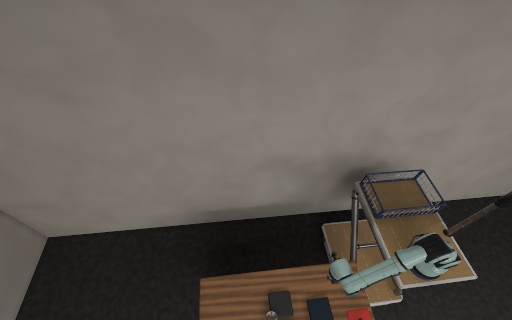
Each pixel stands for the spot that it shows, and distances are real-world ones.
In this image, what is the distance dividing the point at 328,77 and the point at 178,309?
6.944ft

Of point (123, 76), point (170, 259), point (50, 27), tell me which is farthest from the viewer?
point (170, 259)

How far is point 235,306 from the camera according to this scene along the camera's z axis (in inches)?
55.53

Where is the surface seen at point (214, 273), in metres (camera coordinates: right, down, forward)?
(-0.378, 1.035, 2.234)

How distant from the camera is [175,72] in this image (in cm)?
116.2

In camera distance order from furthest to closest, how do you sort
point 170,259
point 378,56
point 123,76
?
point 170,259 → point 378,56 → point 123,76

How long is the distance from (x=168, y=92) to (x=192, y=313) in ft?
5.923

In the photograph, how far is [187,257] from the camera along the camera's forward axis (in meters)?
2.308

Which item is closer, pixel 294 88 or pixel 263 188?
pixel 294 88

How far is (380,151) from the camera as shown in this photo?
188.5 cm

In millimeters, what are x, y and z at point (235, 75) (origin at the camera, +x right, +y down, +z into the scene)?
(-101, -418, 1213)

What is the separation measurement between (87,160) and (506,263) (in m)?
3.791

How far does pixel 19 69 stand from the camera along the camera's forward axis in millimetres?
1063

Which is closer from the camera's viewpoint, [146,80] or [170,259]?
[146,80]

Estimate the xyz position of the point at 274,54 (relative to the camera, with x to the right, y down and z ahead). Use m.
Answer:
(0.087, -0.495, 1.150)

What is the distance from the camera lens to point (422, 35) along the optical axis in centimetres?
116.3

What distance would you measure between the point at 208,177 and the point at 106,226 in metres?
1.246

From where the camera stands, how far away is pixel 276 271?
153.7 centimetres

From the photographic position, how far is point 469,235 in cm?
257.9

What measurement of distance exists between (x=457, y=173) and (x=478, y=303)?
1164 millimetres

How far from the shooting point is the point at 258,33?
1064 mm

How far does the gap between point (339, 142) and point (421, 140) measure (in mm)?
656
